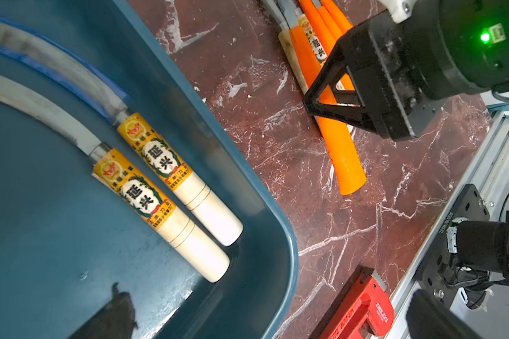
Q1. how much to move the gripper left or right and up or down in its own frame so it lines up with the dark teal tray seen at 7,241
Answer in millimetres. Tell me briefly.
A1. Move 174 mm left and 49 mm down.

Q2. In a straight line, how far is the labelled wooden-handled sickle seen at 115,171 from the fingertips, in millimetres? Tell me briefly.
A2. Around 159 mm, I'd say.

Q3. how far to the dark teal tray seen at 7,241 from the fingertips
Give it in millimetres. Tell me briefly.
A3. It measures 196 mm.

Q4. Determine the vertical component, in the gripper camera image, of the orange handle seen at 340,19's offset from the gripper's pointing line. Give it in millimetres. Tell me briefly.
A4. The orange handle seen at 340,19 is 60 mm up.

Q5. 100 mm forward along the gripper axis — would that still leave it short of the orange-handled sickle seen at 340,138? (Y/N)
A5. Y.

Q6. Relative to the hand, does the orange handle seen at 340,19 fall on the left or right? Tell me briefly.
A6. Pretty sure it's right.

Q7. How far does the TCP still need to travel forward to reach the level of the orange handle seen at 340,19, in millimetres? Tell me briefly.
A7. 333 mm.

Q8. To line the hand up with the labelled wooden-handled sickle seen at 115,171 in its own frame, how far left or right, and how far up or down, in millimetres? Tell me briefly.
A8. Shift 112 mm left and 20 mm down.

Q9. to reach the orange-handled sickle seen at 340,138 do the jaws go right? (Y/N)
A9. Y.

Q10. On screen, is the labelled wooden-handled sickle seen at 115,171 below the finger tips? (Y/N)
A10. N.

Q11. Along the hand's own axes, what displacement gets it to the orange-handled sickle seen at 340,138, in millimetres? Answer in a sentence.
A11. It's 66 mm right, 27 mm down and 175 mm forward in the gripper's frame.

